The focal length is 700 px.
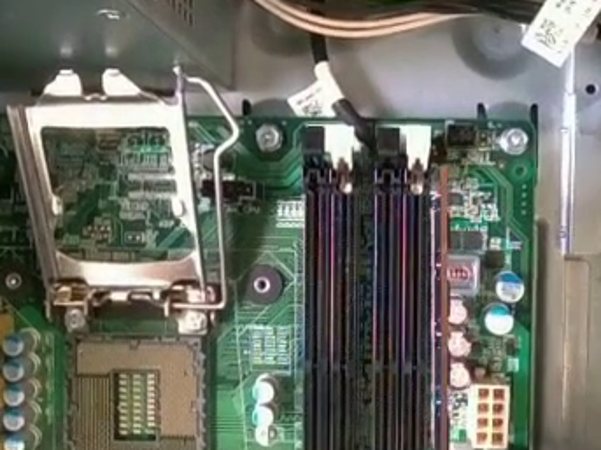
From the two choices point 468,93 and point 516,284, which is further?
point 468,93

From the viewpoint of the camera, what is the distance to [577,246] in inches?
7.88

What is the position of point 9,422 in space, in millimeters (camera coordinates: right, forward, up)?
(-84, 210, -58)

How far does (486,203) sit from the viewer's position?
20.0 centimetres

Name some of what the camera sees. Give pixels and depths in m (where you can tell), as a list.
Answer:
- open processor socket [139,400]: 0.212 m
- ram [444,340]

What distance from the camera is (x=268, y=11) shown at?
0.661 feet

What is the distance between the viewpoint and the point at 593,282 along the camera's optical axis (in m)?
0.209

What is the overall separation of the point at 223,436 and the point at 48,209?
0.272ft

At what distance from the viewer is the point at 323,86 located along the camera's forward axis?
8.08 inches

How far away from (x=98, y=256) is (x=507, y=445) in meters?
0.132

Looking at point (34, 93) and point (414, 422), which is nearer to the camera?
point (414, 422)

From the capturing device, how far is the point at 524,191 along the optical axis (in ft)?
0.652

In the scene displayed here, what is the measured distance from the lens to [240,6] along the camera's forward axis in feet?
0.716

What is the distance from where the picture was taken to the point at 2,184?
0.219 meters

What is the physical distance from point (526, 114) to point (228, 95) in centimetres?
9.2

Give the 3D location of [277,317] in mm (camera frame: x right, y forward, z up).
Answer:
(-6, 208, -28)

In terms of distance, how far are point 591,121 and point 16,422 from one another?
18.5 centimetres
